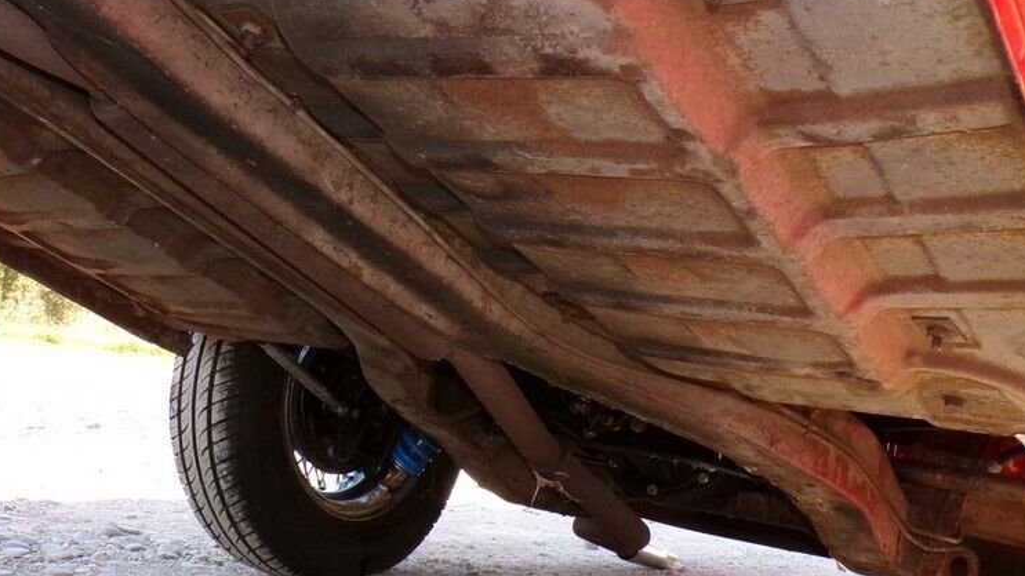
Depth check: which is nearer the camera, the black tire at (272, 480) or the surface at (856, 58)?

surface at (856, 58)

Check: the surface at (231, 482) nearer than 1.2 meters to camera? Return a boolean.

False

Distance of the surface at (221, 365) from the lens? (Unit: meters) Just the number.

2.86

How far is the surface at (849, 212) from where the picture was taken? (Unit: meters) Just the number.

1.63

